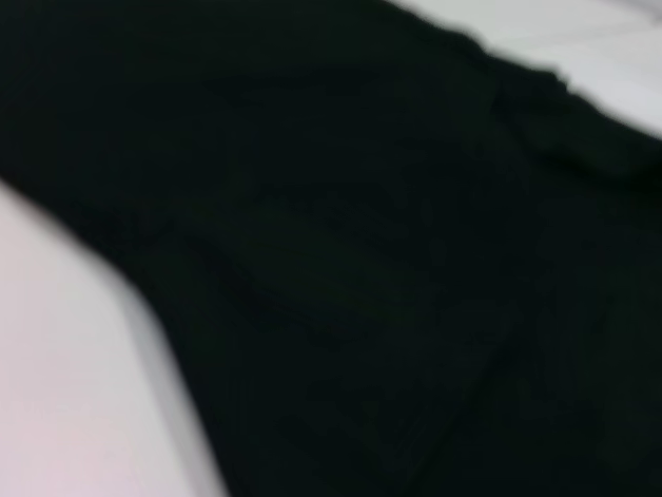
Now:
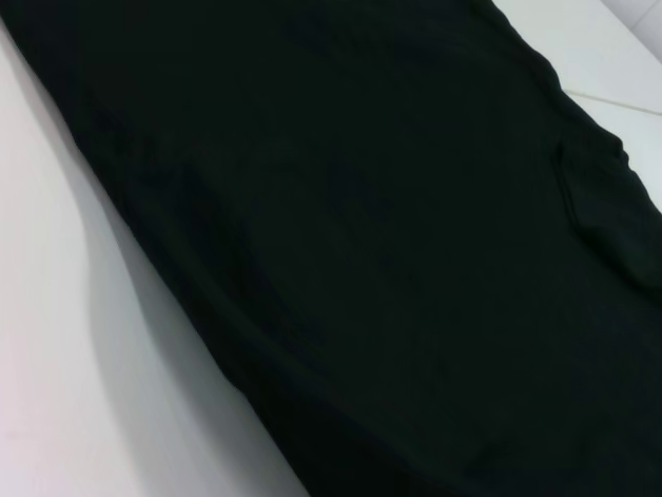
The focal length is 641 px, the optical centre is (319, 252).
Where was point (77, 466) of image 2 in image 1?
[168, 464]
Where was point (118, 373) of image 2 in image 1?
[178, 387]
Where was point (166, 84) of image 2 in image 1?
[144, 162]
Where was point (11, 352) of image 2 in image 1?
[89, 399]
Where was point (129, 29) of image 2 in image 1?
[100, 131]
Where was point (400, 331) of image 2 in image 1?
[404, 281]
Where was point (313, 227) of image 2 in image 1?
[303, 226]
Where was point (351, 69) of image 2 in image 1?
[298, 91]
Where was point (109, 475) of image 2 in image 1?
[195, 462]
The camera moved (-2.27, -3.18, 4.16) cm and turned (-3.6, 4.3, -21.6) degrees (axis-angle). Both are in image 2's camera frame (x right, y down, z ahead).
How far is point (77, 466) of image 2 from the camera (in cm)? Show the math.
Same point in image 1: (168, 464)
Lens distortion: small
Without the rotation = (168, 464) rotated by (3.6, -4.3, 21.6) degrees = (59, 346)
Disparity in y = 346 − 466 = -120 px
Pixels from centre = 346 − 252 = 94 px
Depth = (focal length × move down − pixels from centre × move ahead) / disparity = (641 × (-3.18) − 94 × 4.16) / (-120) = (-2038.38 − 391.04) / (-120) = -2429.42 / (-120) = 20.2 cm
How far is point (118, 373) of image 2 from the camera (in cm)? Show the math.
Same point in image 1: (178, 387)
Lens distortion: small
Without the rotation = (178, 387) rotated by (3.6, -4.3, 21.6) degrees = (96, 278)
Disparity in y = 278 − 373 = -95 px
Pixels from centre = 278 − 252 = 26 px
Depth = (focal length × move down − pixels from centre × move ahead) / disparity = (641 × (-3.18) − 26 × 4.16) / (-95) = (-2038.38 − 108.16) / (-95) = -2146.54 / (-95) = 22.6 cm
